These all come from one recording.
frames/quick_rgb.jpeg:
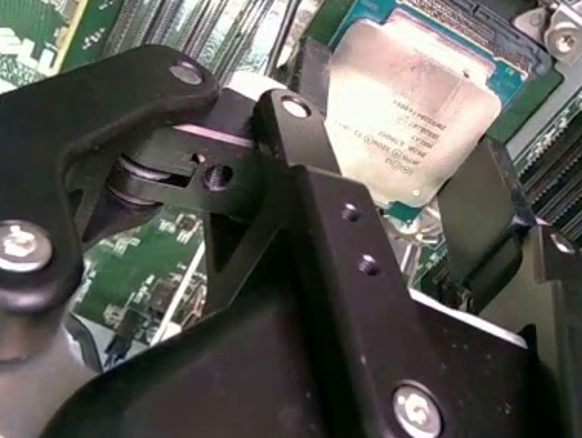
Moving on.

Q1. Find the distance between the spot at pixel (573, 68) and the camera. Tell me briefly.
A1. Around 15.2 cm.

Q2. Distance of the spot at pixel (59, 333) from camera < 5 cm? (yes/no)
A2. No.

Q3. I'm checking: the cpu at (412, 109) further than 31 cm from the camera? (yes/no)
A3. No.

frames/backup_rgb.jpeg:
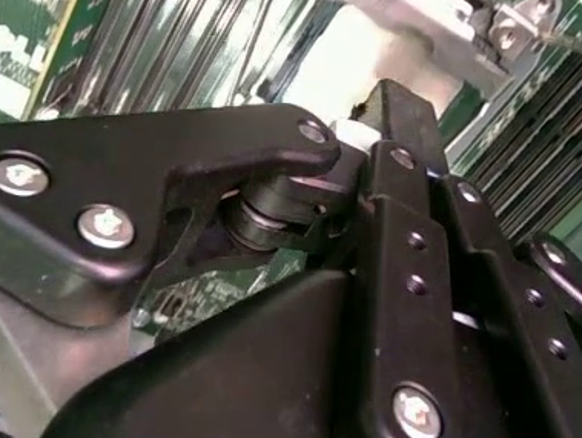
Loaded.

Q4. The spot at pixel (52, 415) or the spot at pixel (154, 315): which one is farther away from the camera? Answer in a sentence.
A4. The farther one is the spot at pixel (154, 315).

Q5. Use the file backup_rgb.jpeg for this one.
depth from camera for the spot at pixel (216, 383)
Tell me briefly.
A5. Estimated at 6.8 cm.

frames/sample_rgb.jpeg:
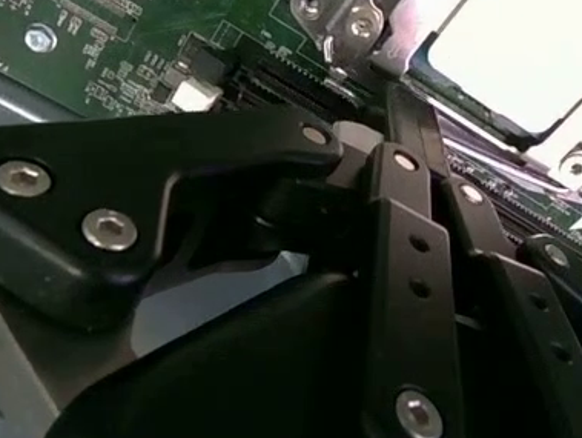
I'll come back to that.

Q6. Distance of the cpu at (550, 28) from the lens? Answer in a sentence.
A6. The depth is 13.3 cm.

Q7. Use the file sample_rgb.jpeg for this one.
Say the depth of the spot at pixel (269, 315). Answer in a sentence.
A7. It's about 8.2 cm away.

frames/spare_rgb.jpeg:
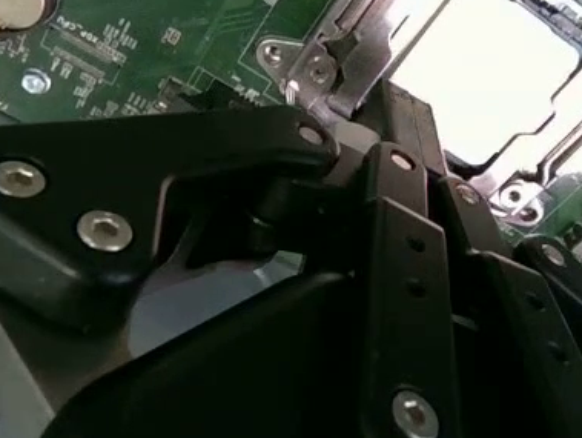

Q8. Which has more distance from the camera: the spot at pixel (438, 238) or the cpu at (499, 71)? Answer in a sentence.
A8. It would be the cpu at (499, 71).

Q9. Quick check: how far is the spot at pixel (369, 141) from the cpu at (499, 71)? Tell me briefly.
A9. Close to 4.7 cm.

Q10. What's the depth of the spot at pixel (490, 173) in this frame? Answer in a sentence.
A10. That's 17.5 cm.

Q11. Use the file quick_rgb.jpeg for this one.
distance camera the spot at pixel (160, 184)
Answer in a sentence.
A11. That's 10.7 cm.

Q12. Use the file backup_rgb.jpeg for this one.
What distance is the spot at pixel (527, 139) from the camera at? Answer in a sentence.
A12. It's roughly 18.6 cm from the lens.

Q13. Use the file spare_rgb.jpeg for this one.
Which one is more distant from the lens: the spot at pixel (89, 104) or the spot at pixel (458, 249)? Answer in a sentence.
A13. The spot at pixel (89, 104) is farther.

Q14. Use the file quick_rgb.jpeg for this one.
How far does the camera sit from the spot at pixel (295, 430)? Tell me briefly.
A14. 6.6 cm.

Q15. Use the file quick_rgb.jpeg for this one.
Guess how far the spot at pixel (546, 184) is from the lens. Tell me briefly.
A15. 17.5 cm from the camera.

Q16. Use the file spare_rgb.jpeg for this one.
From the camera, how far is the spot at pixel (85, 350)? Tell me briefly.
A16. Close to 7.7 cm.

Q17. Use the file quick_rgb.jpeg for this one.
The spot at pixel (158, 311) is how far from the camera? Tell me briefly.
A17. Roughly 23.2 cm.

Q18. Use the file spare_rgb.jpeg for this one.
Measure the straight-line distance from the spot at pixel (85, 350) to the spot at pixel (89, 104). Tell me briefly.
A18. Around 12.3 cm.

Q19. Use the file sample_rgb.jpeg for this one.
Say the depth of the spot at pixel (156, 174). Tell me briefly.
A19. 8.9 cm from the camera.

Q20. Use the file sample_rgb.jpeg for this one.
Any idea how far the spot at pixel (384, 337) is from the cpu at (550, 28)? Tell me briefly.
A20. Roughly 9.6 cm in a straight line.

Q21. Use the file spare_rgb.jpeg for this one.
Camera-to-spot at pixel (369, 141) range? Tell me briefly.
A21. About 13.4 cm from the camera.

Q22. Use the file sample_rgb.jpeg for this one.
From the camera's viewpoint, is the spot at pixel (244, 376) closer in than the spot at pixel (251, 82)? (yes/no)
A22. Yes.

